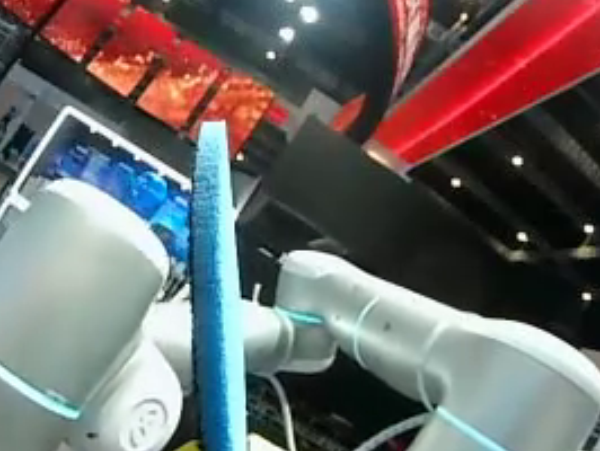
[INFO] closer one (the point at x=305, y=163, the point at x=163, y=32): the point at x=305, y=163
[INFO] closer one (the point at x=506, y=14, the point at x=562, y=7): the point at x=562, y=7
[INFO] closer one (the point at x=48, y=14, the point at x=41, y=341): the point at x=41, y=341
[INFO] the point at x=517, y=407 range from camera: 0.29 m
[INFO] dist the point at x=305, y=163 to the point at x=517, y=407: 2.11 m
[INFO] estimated 3D distance, the point at x=163, y=32 to the point at x=48, y=14: 1.68 m
